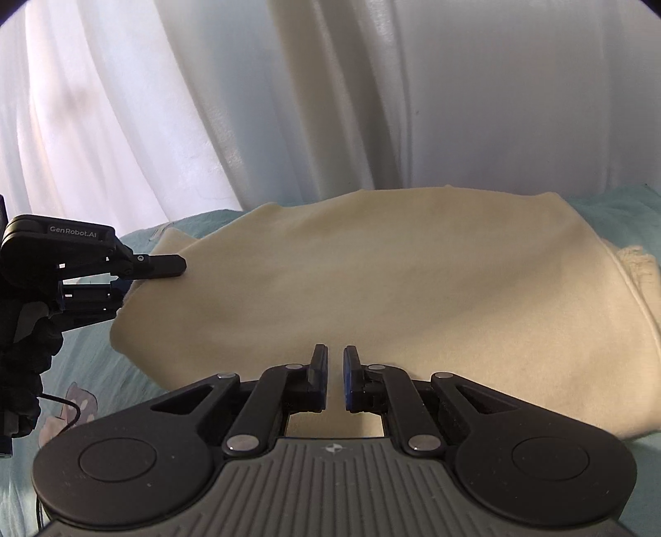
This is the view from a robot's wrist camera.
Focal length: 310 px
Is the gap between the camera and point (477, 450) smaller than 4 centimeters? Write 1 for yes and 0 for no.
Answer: 0
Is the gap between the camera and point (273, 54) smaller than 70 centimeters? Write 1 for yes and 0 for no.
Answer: 1
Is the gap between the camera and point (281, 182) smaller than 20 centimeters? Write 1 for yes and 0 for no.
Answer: 0
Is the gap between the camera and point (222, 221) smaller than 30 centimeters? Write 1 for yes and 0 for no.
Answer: 0
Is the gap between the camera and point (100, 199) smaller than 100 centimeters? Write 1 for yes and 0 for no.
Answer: 1
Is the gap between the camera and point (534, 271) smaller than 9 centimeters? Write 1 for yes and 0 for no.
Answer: 0
